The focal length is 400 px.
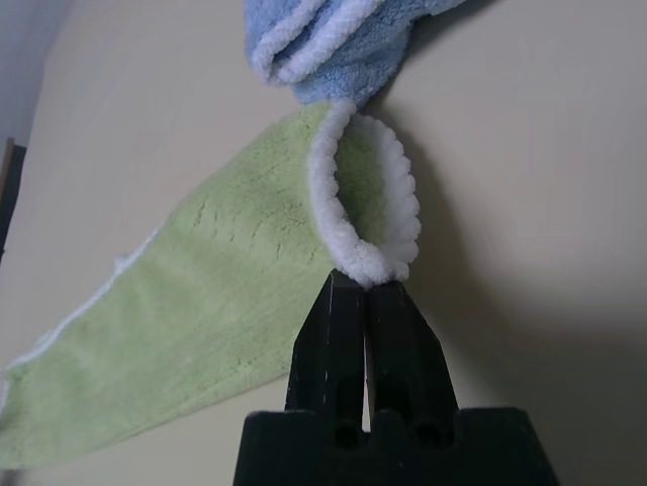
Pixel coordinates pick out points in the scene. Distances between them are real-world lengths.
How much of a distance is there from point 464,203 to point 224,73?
0.215 meters

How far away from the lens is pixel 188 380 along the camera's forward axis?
198mm

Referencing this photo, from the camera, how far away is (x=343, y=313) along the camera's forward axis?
0.096 metres

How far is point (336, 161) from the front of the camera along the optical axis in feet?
0.479

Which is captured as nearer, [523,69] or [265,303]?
[523,69]

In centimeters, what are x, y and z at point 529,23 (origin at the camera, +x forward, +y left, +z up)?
(12.4, -6.8, 7.0)

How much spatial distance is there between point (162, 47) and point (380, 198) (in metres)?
0.361

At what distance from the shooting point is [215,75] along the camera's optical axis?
28.5 centimetres

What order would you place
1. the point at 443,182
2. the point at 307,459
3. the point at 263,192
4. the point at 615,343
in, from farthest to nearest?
1. the point at 263,192
2. the point at 443,182
3. the point at 615,343
4. the point at 307,459

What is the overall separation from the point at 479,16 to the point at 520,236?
8.3cm

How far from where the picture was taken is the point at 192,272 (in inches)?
8.33

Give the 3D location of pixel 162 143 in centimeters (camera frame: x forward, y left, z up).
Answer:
(33.0, 13.0, 8.4)

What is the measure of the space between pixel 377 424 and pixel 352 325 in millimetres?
30

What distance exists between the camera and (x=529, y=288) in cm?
10.7

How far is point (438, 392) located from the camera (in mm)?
77

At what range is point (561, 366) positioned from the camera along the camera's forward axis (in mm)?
100

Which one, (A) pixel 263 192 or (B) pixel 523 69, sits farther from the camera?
(A) pixel 263 192

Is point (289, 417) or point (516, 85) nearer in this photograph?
point (289, 417)

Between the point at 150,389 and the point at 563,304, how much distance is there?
20.6cm

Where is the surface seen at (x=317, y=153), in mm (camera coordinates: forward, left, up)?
(135, 0, 30)

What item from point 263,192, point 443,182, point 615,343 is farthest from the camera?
point 263,192

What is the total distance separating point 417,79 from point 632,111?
0.242ft

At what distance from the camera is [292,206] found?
167 mm
